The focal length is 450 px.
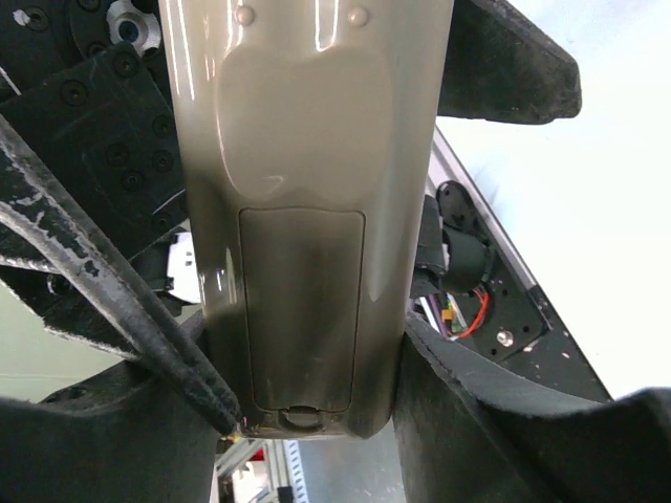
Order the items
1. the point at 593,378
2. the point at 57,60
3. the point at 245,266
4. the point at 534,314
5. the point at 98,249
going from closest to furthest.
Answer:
the point at 98,249 → the point at 245,266 → the point at 57,60 → the point at 593,378 → the point at 534,314

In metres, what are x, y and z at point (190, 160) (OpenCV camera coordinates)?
(-0.027, -0.017, 0.083)

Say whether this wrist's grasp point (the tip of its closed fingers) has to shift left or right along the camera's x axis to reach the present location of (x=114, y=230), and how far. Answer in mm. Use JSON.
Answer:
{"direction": "left", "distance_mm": 51}

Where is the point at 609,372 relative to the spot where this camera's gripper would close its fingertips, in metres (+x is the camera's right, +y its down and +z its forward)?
(0.219, 0.075, 0.207)

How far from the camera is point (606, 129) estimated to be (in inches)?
15.41

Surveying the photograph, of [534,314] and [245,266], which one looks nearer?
[245,266]

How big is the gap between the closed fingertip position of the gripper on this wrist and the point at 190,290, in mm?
306

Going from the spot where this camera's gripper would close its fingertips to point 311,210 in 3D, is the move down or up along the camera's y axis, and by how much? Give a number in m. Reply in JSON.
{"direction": "up", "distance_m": 0.026}

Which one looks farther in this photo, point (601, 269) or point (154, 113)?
point (601, 269)

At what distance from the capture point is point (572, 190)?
40.8 centimetres

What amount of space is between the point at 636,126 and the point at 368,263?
377 millimetres

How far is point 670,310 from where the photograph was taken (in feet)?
1.087

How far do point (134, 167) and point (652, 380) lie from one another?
370 mm

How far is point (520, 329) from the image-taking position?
0.419 metres

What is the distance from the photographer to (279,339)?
103 millimetres

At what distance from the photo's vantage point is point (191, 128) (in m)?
0.079

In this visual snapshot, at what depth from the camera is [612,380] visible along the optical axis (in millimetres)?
353

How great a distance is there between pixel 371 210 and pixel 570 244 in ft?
1.210

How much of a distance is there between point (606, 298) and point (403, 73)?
0.362 meters

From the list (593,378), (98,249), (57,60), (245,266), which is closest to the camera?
(98,249)

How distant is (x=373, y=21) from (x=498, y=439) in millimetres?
64

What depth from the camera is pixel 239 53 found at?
7.2 cm

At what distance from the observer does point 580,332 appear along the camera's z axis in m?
0.380

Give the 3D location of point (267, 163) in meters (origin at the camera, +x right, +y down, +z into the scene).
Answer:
(-0.012, -0.016, 0.081)

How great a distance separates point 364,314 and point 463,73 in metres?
0.062

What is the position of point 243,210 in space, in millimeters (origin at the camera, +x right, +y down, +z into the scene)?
(-18, -8, 86)

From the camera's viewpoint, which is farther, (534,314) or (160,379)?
(534,314)
